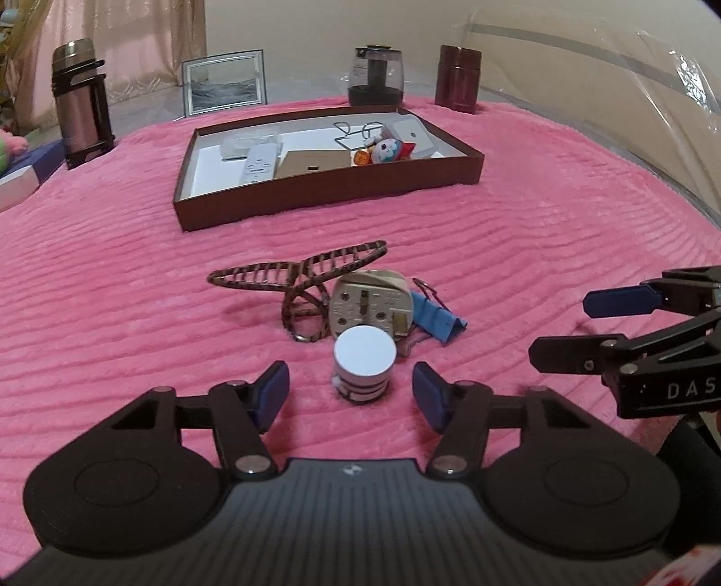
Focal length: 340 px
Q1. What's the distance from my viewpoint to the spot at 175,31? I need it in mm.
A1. The depth is 1299 mm.

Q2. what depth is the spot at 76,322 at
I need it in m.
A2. Somewhere near 0.201 m.

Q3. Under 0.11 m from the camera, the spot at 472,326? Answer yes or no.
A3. no

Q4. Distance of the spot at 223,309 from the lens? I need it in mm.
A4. Roughly 219 mm from the viewpoint.

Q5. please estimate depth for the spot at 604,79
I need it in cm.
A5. 76.0 cm, roughly.

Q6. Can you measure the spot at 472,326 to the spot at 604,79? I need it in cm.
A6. Roughly 124.1 cm.

